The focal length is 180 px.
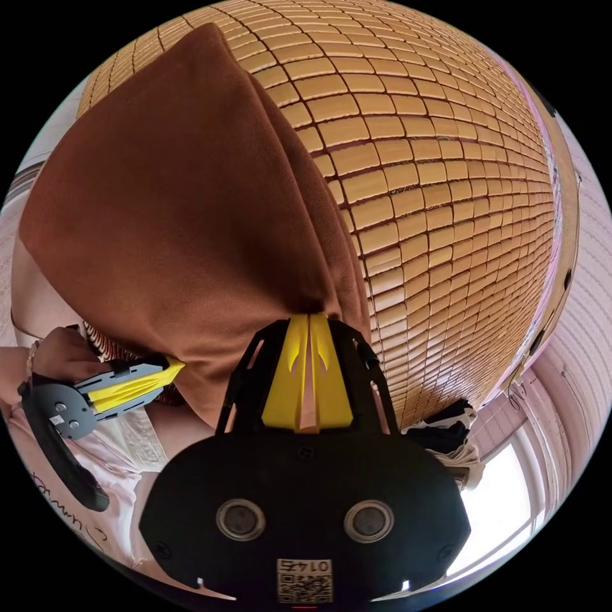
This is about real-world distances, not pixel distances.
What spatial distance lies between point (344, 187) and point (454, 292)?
0.220 m

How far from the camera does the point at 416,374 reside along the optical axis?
0.988 ft

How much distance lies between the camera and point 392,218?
0.153 m

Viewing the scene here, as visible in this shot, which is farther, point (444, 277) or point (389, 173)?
point (444, 277)

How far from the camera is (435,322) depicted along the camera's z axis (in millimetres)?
239

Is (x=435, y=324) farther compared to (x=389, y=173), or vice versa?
(x=435, y=324)

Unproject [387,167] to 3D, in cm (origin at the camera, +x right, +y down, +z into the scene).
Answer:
(7.6, -13.7, 12.4)

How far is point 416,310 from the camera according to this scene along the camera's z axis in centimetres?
22.0

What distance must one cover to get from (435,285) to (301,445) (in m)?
0.249

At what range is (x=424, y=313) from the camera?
0.225 m

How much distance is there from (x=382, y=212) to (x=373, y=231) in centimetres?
2.1

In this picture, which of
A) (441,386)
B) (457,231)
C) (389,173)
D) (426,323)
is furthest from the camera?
(441,386)

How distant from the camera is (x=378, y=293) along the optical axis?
19.8 cm

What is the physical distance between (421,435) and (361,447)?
2.223ft

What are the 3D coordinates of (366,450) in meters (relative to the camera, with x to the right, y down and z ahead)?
(0.018, 0.042, 0.043)

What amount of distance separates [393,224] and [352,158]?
0.076m

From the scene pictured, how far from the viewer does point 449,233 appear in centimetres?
16.5

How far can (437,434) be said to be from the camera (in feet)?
1.387

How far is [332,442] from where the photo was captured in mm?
46

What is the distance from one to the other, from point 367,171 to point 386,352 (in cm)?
23.6

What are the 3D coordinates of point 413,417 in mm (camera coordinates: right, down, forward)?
(326, 321, 436)

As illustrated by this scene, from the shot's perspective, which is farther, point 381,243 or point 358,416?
point 381,243

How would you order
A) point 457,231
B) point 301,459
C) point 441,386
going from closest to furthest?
point 301,459 < point 457,231 < point 441,386
